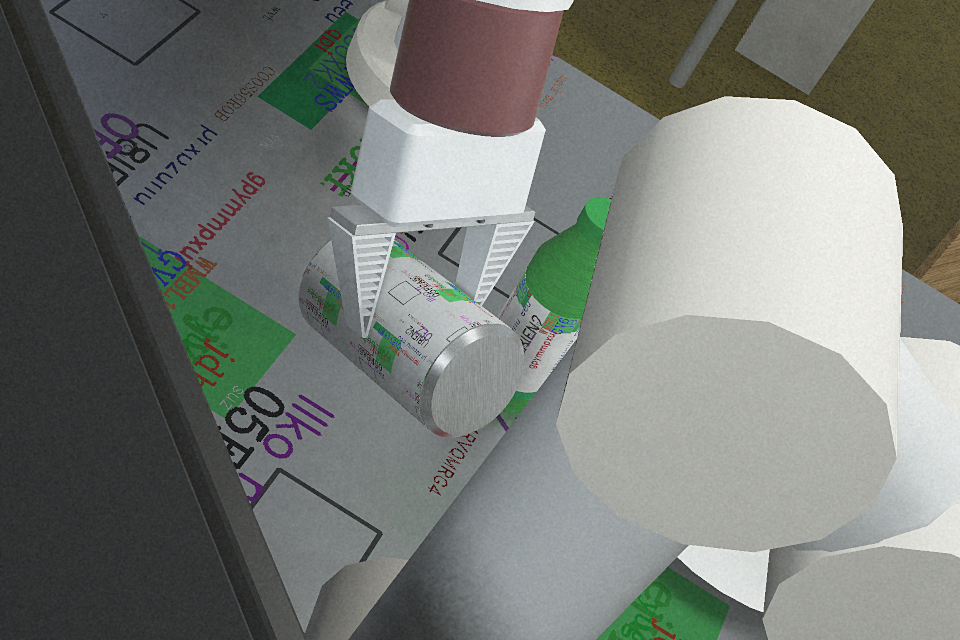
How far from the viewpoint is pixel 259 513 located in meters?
0.922

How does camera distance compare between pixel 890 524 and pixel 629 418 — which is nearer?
pixel 629 418

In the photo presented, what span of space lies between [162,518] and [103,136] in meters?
0.729

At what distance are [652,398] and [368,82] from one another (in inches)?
29.88

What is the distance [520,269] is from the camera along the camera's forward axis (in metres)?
1.144

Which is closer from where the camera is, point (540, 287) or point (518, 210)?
point (518, 210)

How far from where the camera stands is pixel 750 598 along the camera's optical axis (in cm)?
100.3

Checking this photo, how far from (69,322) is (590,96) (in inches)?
36.50

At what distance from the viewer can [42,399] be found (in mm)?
457

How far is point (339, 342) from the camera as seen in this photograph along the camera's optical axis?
833 millimetres

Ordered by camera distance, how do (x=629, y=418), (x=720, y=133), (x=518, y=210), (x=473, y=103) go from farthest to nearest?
(x=518, y=210) → (x=473, y=103) → (x=720, y=133) → (x=629, y=418)

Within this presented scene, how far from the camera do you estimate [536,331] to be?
3.251 ft

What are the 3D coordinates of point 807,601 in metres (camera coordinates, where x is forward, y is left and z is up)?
(0.576, -0.120, -0.103)

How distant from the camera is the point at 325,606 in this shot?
28.52 inches

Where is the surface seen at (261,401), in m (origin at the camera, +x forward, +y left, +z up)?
(0.976, 0.135, -0.051)

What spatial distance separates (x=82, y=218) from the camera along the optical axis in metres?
0.412

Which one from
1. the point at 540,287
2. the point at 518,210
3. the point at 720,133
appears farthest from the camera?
the point at 540,287

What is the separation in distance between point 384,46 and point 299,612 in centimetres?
48.3

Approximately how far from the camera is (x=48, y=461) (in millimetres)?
459

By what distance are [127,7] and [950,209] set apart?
180.5 centimetres

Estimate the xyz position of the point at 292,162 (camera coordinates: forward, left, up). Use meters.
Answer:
(1.126, 0.134, 0.113)

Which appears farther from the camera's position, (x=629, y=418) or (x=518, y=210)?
(x=518, y=210)

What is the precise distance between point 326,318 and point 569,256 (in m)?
0.187
